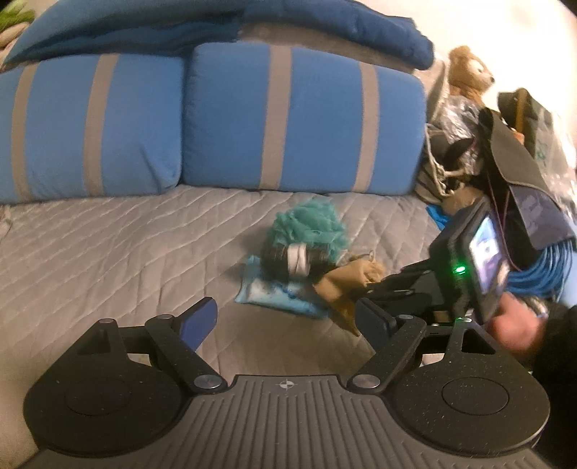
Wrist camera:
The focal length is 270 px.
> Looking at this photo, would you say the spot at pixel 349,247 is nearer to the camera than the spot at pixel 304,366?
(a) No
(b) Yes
(a) No
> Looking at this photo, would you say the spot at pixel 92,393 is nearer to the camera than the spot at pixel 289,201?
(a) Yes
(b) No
(a) Yes
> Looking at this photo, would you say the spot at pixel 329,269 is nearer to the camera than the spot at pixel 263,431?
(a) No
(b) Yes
(a) No
